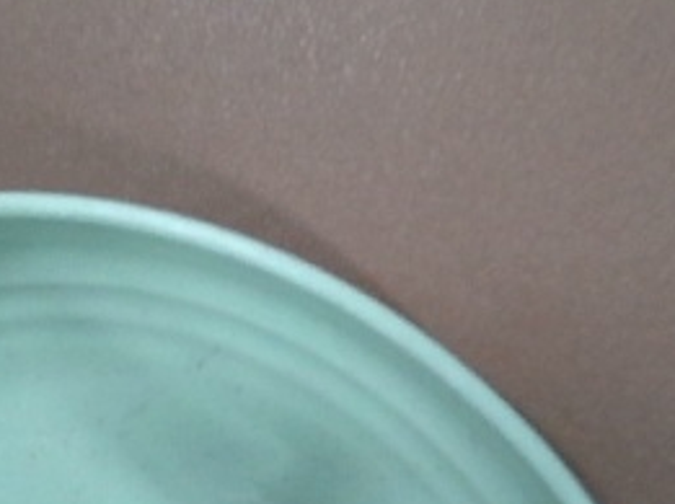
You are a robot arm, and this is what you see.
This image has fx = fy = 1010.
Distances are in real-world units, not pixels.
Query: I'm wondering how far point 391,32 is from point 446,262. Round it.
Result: Approximately 4 cm.
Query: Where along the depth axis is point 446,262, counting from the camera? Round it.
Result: Approximately 16 cm.
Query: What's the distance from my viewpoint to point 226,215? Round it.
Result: Approximately 16 cm.
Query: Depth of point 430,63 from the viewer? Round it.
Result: Approximately 16 cm.
